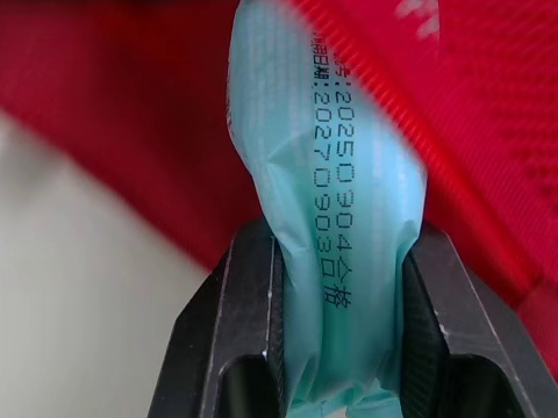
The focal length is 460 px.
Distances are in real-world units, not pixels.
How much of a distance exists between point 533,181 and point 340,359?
5.5 centimetres

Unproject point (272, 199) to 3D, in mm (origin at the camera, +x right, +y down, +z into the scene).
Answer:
(-1, -2, 70)

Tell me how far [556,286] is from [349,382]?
5.1 centimetres

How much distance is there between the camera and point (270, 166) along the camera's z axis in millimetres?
70

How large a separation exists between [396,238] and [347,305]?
13mm

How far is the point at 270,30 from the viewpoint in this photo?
0.233ft

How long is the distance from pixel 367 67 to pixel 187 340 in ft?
0.157

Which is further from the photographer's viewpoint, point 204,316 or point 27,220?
point 27,220

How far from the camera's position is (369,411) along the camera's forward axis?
0.082 metres

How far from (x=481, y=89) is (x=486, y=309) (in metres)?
0.045

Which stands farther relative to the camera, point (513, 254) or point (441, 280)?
point (513, 254)

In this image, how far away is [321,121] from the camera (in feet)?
0.228

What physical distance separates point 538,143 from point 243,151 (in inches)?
2.39

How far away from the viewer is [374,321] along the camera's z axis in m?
0.070

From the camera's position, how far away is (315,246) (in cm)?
7.0

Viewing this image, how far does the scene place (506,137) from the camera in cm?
8.9

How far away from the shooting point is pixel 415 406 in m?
0.067

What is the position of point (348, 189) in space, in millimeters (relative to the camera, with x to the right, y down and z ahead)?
(10, -3, 69)

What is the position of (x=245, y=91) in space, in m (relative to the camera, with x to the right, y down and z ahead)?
(-0.005, -0.019, 0.074)

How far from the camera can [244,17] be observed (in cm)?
7.3
